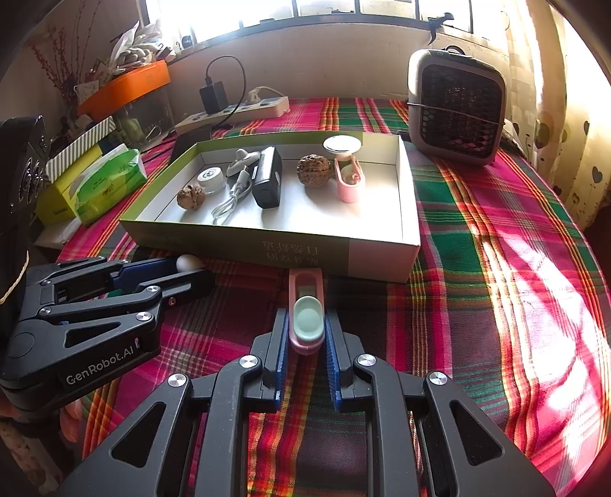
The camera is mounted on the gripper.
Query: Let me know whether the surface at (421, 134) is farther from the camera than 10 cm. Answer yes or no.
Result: Yes
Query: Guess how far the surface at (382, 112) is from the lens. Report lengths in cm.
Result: 35.2
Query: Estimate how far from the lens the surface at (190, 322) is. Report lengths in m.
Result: 0.138
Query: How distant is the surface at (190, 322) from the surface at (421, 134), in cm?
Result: 28.7
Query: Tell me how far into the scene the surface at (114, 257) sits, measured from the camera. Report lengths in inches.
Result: 7.6
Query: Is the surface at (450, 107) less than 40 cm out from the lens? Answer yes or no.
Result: Yes
